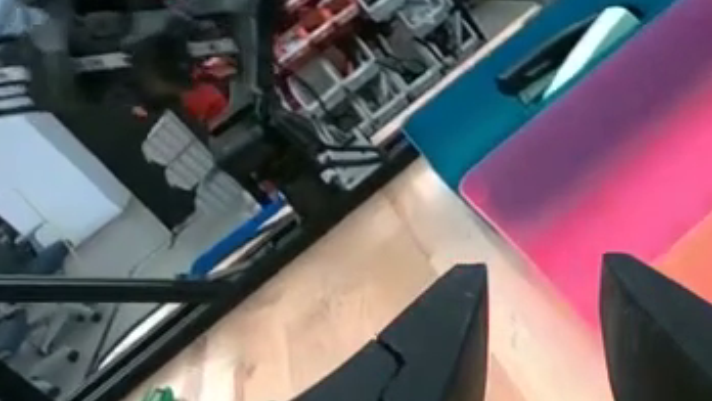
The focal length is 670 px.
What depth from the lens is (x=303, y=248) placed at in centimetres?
73.9

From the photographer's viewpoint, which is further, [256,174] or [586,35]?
[256,174]

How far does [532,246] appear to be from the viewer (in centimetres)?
44.6

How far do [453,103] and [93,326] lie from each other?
442.7 centimetres

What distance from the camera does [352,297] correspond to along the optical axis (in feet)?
1.894

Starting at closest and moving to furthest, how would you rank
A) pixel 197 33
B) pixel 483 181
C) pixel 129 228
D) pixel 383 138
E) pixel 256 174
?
pixel 483 181 → pixel 197 33 → pixel 256 174 → pixel 383 138 → pixel 129 228

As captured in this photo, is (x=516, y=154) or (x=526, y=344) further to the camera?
(x=516, y=154)

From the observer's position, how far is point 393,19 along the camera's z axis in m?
2.288

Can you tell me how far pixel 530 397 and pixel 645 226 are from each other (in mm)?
128

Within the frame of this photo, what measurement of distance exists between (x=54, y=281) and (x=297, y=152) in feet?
0.879

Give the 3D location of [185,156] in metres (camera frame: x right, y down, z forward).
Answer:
(-0.668, -0.181, 2.810)

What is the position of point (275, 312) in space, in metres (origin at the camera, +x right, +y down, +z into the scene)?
(-0.074, 0.106, 0.665)

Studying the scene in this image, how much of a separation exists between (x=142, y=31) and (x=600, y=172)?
35.2 centimetres

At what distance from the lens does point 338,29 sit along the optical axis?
2296mm

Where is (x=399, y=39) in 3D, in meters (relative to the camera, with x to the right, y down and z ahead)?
(0.161, -0.576, 2.352)

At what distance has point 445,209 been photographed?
58.8 centimetres

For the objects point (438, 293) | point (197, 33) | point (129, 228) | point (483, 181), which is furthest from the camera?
point (129, 228)

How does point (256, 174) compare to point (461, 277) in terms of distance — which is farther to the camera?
point (256, 174)

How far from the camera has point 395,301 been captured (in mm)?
520

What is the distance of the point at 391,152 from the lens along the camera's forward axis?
2.421ft

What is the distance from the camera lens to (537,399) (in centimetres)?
33.9

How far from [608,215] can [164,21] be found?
13.95 inches

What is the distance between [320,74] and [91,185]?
3249 millimetres
